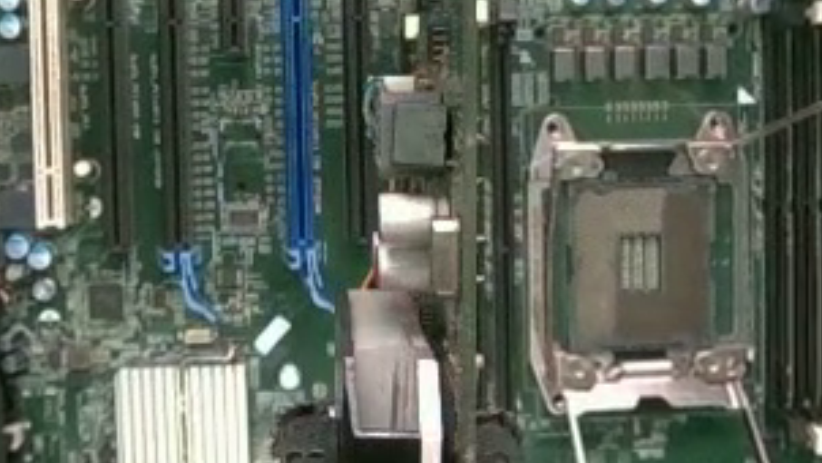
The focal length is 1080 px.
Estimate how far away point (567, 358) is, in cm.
36.5
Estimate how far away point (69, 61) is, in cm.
35.7
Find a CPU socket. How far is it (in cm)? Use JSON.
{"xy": [640, 232], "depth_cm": 36.6}
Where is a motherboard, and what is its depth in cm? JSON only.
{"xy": [221, 137], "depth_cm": 36.1}
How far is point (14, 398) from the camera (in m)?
0.361
